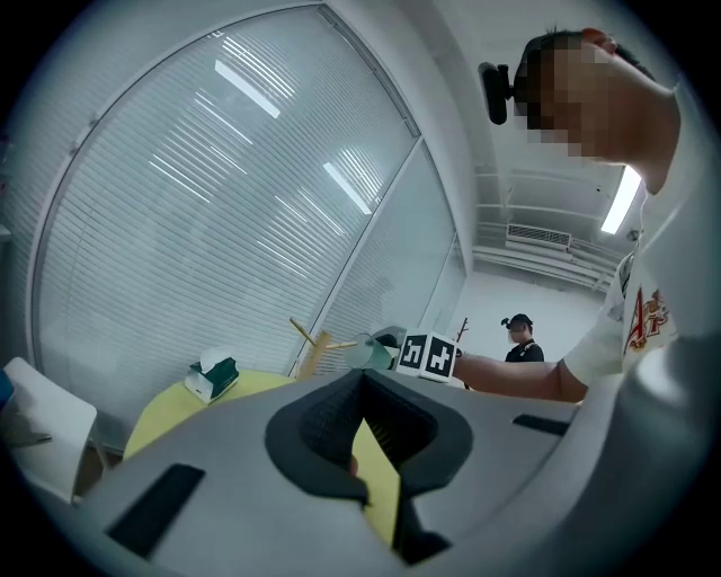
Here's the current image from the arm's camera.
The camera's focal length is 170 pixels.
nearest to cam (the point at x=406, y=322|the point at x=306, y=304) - The point at x=306, y=304.
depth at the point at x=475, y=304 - 2.27 m.
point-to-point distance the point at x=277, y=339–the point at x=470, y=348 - 2.47 m.
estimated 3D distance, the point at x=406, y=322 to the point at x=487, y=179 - 2.21 m.
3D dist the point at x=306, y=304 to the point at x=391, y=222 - 0.65 m.
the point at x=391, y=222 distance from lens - 0.93 m.
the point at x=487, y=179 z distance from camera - 1.72 m.
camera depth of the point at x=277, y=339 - 0.65 m.
